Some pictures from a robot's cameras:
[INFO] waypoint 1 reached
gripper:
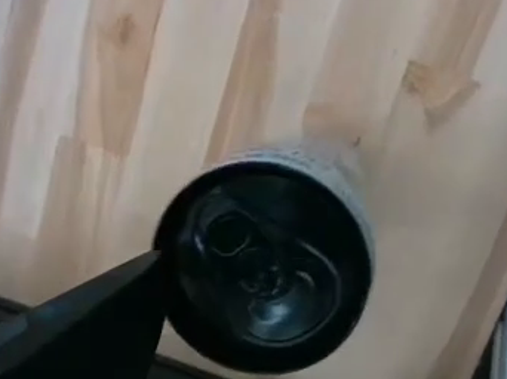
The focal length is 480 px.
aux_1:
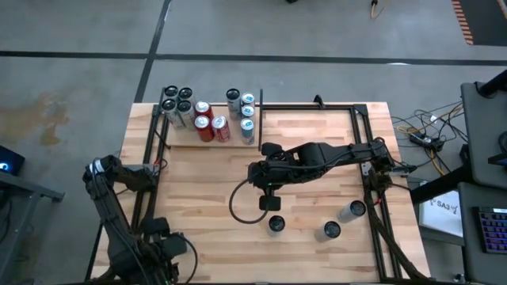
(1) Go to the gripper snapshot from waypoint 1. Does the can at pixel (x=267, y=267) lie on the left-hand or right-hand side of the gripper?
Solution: left
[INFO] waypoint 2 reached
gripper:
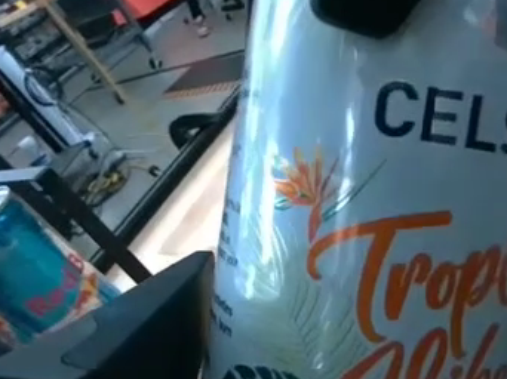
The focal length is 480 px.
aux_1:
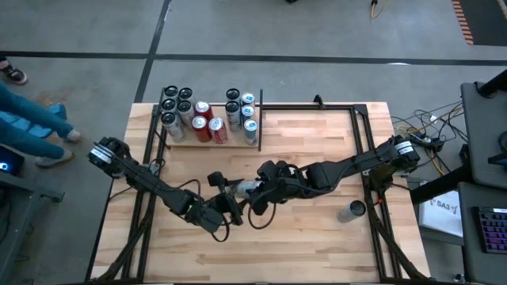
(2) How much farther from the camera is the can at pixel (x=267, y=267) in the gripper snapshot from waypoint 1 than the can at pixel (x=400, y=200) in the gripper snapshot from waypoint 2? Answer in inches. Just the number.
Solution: 2.1
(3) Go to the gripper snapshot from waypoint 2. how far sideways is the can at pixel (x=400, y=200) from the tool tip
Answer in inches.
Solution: 0.1 right
